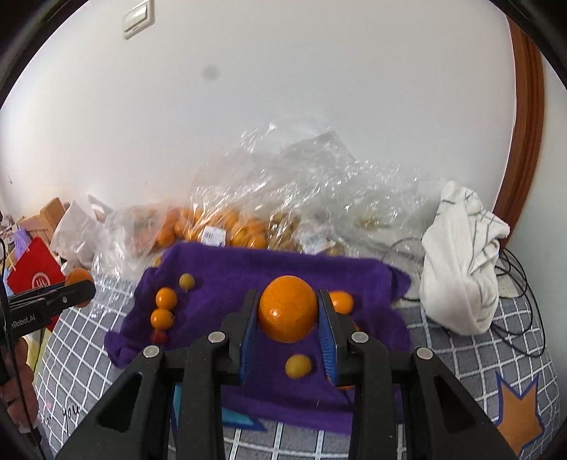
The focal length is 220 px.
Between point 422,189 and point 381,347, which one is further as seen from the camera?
point 422,189

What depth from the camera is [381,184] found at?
1.062 feet

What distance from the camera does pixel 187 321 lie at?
266 mm

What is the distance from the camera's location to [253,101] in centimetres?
32.0

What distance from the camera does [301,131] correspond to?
0.345 m

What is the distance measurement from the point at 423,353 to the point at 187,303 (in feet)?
1.003

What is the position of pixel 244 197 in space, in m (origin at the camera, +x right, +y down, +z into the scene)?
(-0.078, -0.079, 0.383)

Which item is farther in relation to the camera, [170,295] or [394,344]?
[170,295]

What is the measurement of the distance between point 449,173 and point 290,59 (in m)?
0.366

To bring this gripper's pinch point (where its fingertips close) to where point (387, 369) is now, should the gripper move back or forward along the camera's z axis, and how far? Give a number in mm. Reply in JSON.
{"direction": "back", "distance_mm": 71}

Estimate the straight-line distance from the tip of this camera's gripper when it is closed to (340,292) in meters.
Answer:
0.144

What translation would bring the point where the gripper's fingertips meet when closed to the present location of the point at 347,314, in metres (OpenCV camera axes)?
(0.071, 0.051, 0.117)

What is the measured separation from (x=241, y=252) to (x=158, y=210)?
241 mm

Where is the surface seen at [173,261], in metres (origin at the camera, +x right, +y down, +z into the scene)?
(-0.188, 0.033, 0.324)

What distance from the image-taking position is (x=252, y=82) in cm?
29.8

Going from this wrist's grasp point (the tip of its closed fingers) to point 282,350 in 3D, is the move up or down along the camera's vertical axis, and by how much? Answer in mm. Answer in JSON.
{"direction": "down", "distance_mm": 91}

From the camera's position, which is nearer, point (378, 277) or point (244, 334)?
point (244, 334)

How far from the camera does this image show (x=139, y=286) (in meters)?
0.268

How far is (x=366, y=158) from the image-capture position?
359 mm

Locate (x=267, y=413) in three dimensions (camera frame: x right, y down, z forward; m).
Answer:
(-0.019, 0.163, 0.158)

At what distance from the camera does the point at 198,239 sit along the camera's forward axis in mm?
384

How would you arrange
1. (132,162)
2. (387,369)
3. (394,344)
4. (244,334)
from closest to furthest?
(387,369)
(244,334)
(394,344)
(132,162)

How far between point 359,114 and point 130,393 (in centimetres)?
41.5

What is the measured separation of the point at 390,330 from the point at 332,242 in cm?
15.9

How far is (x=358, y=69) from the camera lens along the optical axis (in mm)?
261

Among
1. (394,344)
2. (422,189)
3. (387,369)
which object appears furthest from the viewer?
(422,189)

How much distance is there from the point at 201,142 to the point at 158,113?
0.127 metres
